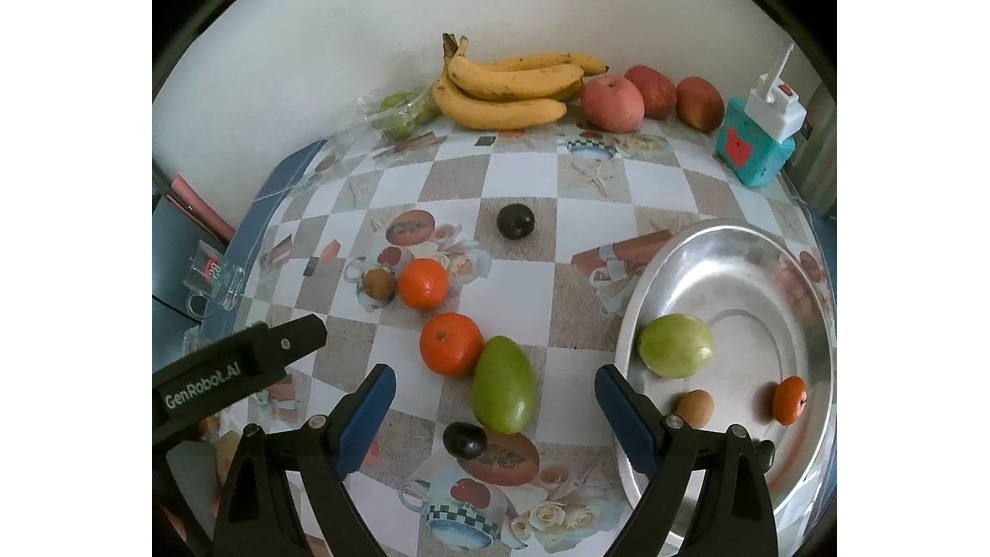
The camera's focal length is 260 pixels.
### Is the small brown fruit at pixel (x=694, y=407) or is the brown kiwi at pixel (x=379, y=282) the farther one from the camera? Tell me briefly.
The brown kiwi, it's more distant.

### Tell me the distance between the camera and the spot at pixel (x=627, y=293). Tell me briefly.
The depth is 16.6 cm.

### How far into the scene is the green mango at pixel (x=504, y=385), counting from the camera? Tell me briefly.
It's 13.1 cm away.

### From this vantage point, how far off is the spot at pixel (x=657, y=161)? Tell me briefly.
20.4 cm from the camera.

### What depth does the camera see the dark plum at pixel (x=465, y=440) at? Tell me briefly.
Depth: 13.3 cm.

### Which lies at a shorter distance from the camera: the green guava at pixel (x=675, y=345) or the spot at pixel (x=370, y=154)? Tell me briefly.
Looks like the green guava at pixel (x=675, y=345).

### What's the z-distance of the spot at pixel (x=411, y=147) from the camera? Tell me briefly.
I'd say 29.0 cm.

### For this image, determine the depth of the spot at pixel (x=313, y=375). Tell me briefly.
Roughly 19.3 cm from the viewpoint.

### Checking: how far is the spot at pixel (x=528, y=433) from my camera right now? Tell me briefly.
It's about 14.6 cm away.

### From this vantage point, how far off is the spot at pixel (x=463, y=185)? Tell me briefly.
Maybe 23.6 cm.

